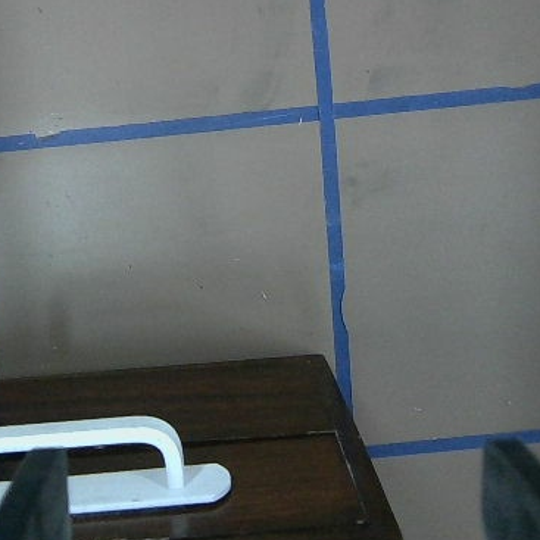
1. What is the Euclidean distance from the gripper fingertips to the handle near (125, 428) (centimetres)? Round it. Just the number.
16
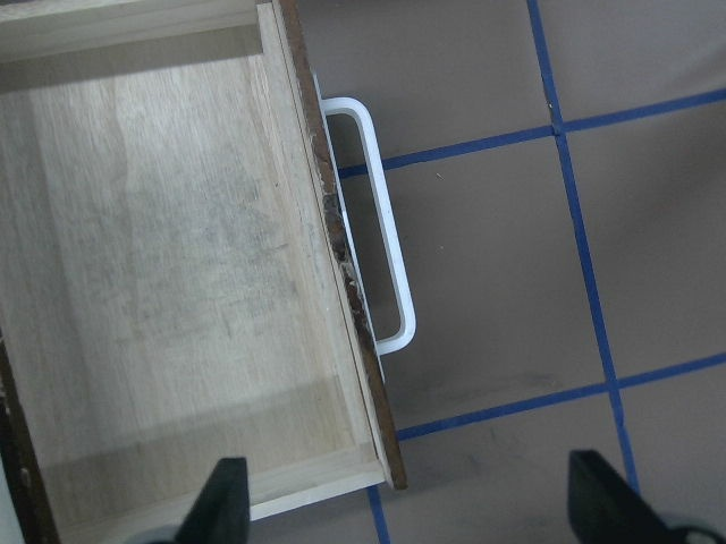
2. What is the Euclidean distance from the gripper fingertips to the handle near (334, 107) (centimetres)? Round it. Just the number.
24
